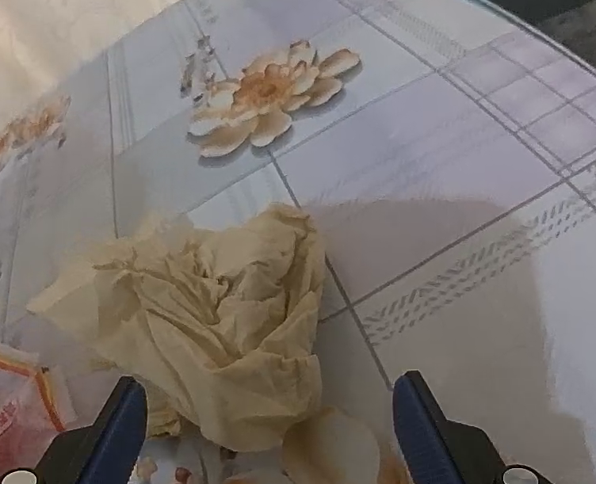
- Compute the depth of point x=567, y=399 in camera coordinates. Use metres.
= 0.122
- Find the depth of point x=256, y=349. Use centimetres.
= 14.8
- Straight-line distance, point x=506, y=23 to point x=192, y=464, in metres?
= 0.268
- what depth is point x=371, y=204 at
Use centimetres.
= 19.9
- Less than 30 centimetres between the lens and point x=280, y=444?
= yes
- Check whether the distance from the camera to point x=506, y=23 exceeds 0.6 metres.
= no
